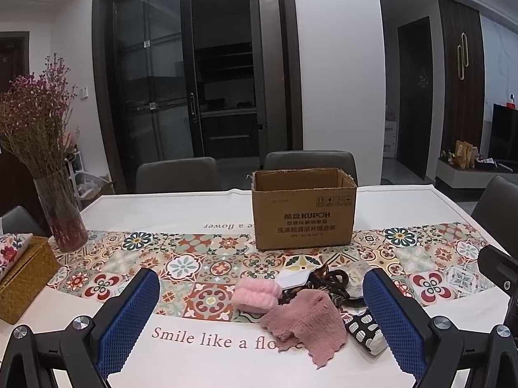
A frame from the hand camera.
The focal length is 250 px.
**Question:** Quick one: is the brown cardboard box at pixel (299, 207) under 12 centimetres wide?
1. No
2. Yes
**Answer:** 1.

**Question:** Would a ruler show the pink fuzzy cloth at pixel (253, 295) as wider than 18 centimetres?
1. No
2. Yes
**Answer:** 1.

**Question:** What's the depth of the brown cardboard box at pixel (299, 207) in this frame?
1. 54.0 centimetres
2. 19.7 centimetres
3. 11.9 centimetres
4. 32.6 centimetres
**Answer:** 1.

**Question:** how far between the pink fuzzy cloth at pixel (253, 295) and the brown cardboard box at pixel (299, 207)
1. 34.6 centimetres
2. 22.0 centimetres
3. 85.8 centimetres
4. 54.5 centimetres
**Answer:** 2.

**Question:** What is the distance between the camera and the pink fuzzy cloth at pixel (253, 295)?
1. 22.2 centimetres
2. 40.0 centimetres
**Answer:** 2.

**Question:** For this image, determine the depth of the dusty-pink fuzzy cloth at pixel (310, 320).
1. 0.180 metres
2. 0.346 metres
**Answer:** 2.

